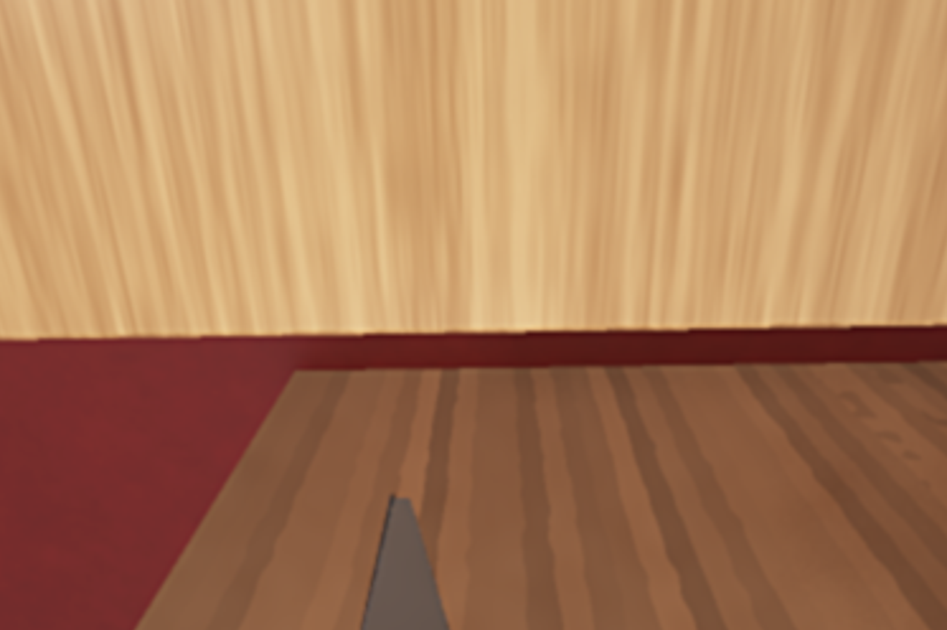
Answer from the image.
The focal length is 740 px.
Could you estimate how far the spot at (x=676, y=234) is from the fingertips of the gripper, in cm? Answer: ~16.0 centimeters
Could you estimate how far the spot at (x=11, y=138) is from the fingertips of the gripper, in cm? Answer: ~15.5 centimeters
